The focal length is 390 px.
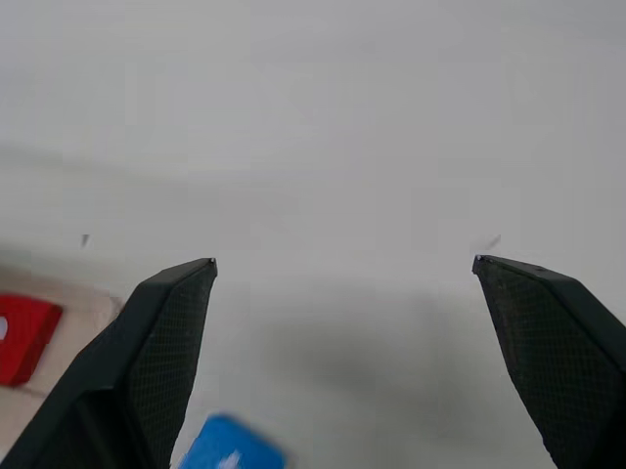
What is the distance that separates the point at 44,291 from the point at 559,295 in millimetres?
194

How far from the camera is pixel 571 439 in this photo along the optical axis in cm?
6.6

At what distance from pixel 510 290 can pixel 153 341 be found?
75 mm

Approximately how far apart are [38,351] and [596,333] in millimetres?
188

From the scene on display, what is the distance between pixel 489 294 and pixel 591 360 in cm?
3.5

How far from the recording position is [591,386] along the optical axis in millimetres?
62

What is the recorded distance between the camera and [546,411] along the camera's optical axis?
7.3 cm

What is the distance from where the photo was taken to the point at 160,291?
2.85 inches

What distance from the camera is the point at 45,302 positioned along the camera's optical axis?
0.530ft

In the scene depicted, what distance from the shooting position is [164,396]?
68 millimetres

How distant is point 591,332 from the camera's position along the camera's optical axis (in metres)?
0.063

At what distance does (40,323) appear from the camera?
0.157 m

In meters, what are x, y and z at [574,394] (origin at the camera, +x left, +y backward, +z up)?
(-0.046, -0.066, -0.028)

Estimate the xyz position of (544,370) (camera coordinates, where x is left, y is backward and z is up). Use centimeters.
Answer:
(-4.5, -7.4, -2.6)

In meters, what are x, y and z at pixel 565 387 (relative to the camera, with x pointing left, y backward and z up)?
(-0.045, -0.068, -0.027)

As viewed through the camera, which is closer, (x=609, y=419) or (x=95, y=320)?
(x=609, y=419)

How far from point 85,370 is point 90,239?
0.147 meters

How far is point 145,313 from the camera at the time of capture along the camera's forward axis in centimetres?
6.7
